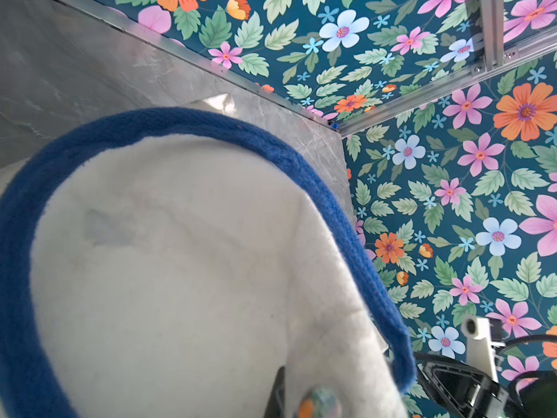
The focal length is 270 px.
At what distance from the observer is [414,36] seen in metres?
0.533

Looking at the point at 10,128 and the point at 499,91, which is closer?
the point at 10,128

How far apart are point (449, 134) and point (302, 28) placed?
47.8 cm

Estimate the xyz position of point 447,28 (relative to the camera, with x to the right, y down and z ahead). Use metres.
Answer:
(0.331, -0.326, 0.524)

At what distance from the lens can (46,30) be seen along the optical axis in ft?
1.071

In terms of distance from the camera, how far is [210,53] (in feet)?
1.652

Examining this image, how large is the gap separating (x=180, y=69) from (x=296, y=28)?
0.204m

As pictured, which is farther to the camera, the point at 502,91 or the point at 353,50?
the point at 502,91

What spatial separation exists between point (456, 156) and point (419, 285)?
351mm

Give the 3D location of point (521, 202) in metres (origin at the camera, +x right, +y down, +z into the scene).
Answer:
(0.574, -0.014, 0.601)

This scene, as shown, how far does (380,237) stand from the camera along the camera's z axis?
2.747ft

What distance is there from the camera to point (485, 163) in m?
0.648

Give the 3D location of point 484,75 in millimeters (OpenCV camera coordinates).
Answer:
(498, -298, 635)

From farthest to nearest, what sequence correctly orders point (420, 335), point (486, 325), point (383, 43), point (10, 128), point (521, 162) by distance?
point (420, 335)
point (521, 162)
point (383, 43)
point (486, 325)
point (10, 128)

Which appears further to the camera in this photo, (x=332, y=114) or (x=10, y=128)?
(x=332, y=114)

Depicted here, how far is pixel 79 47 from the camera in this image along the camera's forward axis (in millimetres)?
348

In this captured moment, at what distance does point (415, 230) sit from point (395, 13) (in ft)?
1.684

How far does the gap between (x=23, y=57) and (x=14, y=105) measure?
5.2 cm

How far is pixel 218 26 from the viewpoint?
454 millimetres

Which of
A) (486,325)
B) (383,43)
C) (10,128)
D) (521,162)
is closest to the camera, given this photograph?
(10,128)

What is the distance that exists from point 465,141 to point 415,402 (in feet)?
2.383

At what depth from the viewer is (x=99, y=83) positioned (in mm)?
354

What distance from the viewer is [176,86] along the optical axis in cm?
43.4
